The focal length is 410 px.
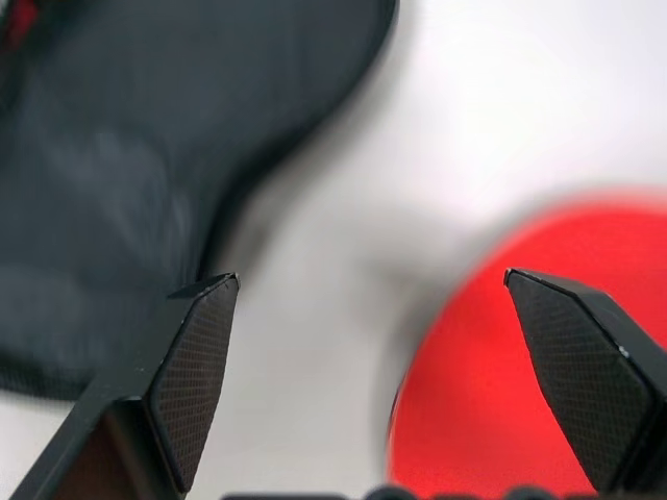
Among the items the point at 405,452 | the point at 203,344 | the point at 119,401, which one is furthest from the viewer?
the point at 405,452

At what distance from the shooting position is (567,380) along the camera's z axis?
0.257 feet

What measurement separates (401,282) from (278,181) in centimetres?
7.4

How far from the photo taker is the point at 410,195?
194mm

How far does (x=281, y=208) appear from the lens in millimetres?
191

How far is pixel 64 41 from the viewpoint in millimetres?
214

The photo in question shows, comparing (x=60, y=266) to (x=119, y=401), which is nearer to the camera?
(x=119, y=401)

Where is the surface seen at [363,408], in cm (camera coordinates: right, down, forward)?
(1.4, 6.3, 16.4)

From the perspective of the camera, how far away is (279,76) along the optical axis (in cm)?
20.4

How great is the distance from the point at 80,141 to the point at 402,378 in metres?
0.186

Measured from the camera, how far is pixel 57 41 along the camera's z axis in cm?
21.4

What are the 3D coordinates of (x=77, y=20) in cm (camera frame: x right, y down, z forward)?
(-13.5, -12.4, 21.9)

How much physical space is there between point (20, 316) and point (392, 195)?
172 mm

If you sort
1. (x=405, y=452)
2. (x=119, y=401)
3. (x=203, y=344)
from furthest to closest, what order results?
(x=405, y=452) > (x=203, y=344) > (x=119, y=401)

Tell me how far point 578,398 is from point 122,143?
0.677 ft

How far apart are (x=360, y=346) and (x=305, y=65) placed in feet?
0.455

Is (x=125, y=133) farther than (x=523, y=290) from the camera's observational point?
Yes

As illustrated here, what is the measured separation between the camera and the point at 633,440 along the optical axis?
6.1 cm

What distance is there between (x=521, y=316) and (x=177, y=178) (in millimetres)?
155

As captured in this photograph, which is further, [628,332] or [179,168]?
[179,168]

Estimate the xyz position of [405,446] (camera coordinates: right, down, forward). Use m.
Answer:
(0.030, 0.075, 0.155)

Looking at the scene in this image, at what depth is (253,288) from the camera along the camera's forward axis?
0.181 metres

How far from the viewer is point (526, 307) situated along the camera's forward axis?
0.096m
